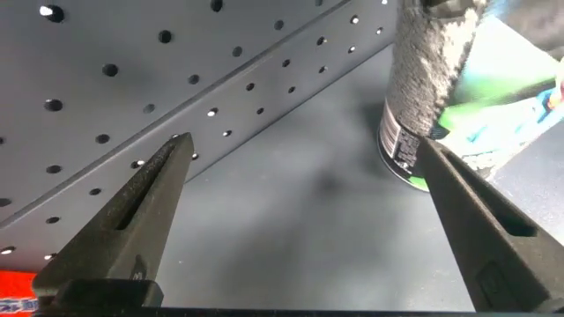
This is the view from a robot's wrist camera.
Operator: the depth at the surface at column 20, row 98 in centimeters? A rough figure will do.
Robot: 10 centimetres
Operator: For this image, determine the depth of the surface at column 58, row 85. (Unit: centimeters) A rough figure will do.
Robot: 10 centimetres
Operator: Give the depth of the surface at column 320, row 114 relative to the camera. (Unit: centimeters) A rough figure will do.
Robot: 20 centimetres
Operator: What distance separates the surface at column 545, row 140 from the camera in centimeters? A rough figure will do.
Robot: 18 centimetres
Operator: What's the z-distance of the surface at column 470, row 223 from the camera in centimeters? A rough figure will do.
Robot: 9 centimetres
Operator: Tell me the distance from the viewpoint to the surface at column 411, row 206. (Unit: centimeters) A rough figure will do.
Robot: 17 centimetres
